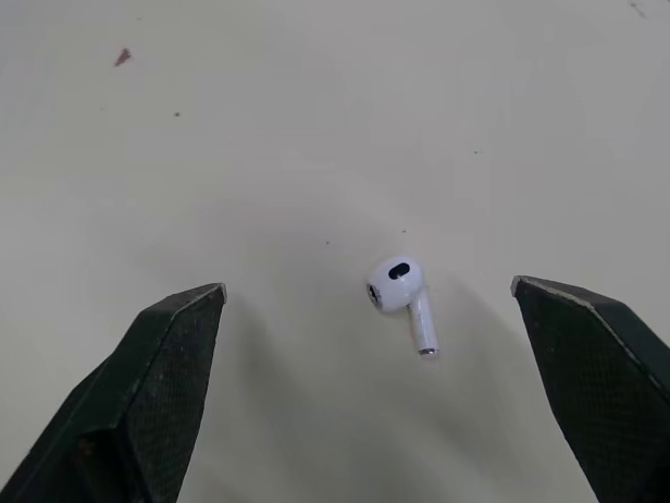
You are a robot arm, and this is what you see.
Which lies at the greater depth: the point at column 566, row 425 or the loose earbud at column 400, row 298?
The loose earbud at column 400, row 298

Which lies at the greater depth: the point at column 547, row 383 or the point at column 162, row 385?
The point at column 547, row 383

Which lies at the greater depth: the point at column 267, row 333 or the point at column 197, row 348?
The point at column 267, row 333

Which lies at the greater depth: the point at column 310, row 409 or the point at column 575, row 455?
The point at column 310, row 409

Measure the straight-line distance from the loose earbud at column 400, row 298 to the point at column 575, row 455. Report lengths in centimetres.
Approximately 5.4 centimetres

